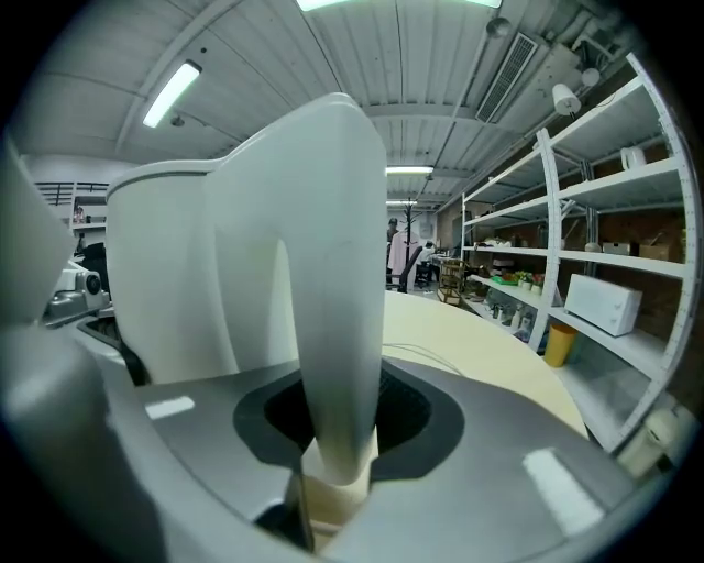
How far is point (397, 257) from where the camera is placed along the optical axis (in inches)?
99.34

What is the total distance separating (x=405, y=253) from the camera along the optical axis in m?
2.473

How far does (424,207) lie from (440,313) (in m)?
5.054

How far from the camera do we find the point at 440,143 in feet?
7.599

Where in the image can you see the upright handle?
(337,287)

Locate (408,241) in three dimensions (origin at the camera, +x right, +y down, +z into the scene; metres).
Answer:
(0.851, -0.551, 2.422)

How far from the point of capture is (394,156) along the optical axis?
3.023 meters

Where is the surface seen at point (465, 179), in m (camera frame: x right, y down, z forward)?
(2.818, -2.438, 3.320)

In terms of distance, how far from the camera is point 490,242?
6.470 ft

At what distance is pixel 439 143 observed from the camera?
2.328 meters

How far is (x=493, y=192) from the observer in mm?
1886

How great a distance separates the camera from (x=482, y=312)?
6.111 ft
